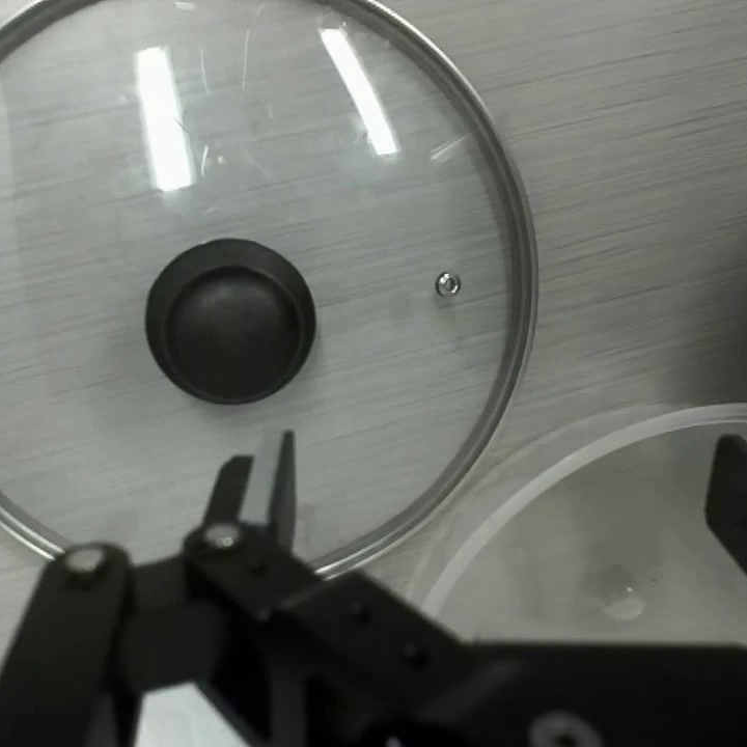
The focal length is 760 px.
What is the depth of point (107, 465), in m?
0.308
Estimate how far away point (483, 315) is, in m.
0.315
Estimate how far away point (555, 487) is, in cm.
33.7
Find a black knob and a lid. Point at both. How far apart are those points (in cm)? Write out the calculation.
Black knob: pixel (228, 320), depth ≈ 24.5 cm
Lid: pixel (211, 245), depth ≈ 25.3 cm
Offset across the image ≈ 2.6 cm
Depth offset = 25.3 - 24.5 = 0.8 cm
Distance = sqrt(offset across the image^2 + depth offset^2) = sqrt(2.6^2 + 0.8^2) = 2.7 cm
